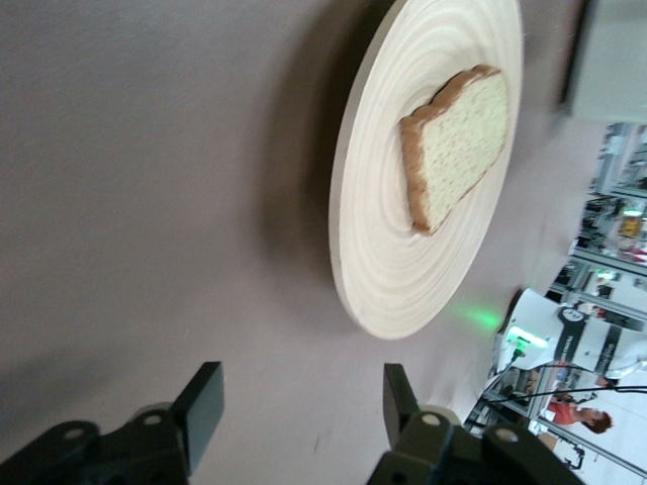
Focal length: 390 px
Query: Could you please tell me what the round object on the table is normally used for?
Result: It is normally used for holding or serving food.
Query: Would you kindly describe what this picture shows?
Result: A slice of bread rests on a round cream plate on a pale table, with black gripper fingers at the edge and a white robot arm and a person in the background.
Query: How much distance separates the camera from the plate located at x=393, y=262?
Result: Around 342 millimetres
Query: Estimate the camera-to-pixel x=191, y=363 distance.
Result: Around 235 millimetres
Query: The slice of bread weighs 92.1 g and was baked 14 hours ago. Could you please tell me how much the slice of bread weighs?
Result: 92.1 g
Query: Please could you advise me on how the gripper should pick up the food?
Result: Grip it gently by its crust so the soft middle isn't squashed or torn.
